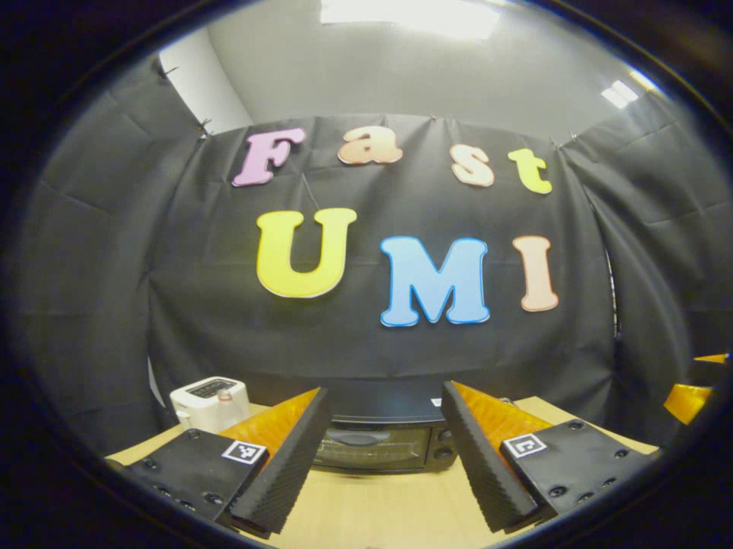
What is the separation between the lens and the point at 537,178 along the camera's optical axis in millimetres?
889

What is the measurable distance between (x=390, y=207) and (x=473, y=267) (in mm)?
392

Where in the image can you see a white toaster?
[210, 403]

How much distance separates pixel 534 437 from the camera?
5.5cm

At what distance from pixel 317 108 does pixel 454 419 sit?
2506mm

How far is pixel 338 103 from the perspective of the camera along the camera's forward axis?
5.482 ft

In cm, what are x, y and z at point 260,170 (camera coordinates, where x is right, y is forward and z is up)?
(-50.9, 99.5, 56.5)

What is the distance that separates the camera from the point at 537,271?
0.788 metres

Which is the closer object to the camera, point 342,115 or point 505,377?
point 505,377

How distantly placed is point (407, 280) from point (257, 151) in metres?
1.060

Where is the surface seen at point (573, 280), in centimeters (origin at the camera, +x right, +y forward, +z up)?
(87.7, 76.9, -2.5)

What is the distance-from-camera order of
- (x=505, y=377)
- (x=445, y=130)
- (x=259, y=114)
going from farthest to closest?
(x=259, y=114) > (x=445, y=130) > (x=505, y=377)

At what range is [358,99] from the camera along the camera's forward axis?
5.320 feet

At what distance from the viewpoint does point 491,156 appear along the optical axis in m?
0.937

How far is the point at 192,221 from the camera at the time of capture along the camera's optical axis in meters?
0.901

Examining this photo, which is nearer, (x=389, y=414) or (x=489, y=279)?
(x=389, y=414)

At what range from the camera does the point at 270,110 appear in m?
1.714

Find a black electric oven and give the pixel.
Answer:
(378,439)

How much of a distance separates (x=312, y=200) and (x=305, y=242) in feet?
0.684
